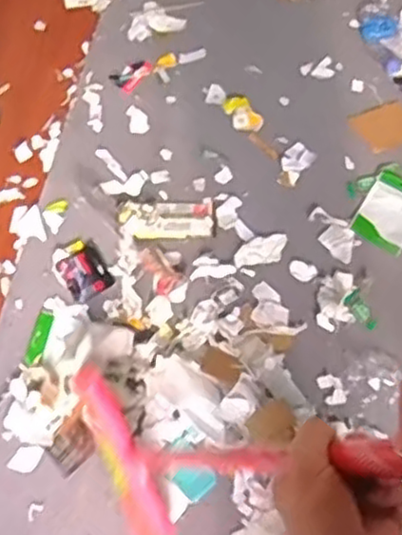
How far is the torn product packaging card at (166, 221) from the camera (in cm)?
154.3
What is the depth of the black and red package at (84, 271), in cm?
148.6
